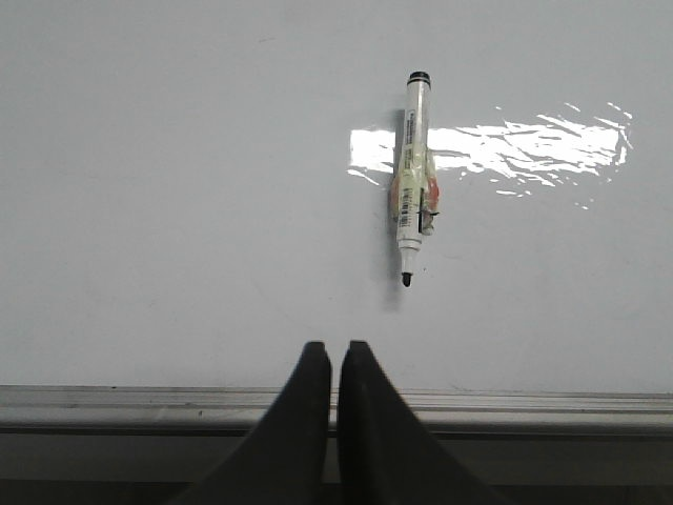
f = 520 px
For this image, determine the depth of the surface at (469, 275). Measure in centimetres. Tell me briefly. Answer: Maybe 31.5 cm.
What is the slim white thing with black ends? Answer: It is a marker.
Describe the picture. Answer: A white marker with black ends hangs upright on a shiny pale board with a metal edge below, and dark gripper fingers reach in from the bottom.
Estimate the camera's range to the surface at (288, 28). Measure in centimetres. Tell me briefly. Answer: It's 36.2 cm away.
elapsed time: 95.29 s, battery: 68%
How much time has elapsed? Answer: The elapsed time is 95.29 s.
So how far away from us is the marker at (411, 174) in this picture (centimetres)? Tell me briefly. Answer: About 30.4 cm from the camera.
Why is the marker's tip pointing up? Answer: It isn't; the tip points down.
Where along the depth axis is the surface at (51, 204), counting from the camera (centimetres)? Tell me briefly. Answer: Close to 31.6 cm.
